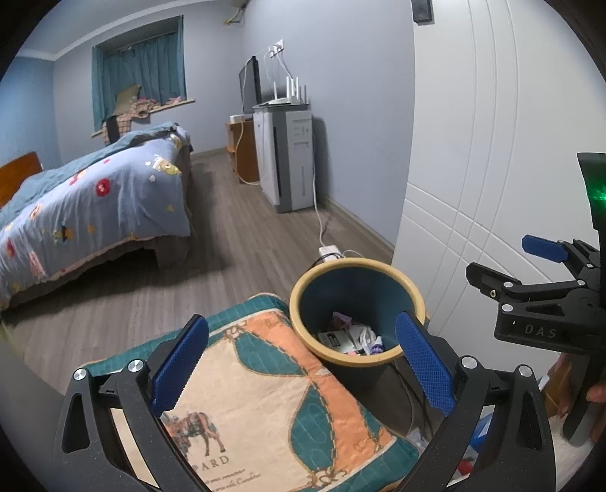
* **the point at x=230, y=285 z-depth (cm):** 84
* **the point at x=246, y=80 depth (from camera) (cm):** 139
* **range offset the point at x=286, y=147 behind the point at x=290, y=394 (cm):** 80
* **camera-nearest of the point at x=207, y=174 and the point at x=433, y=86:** point at x=433, y=86
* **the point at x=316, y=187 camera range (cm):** 138
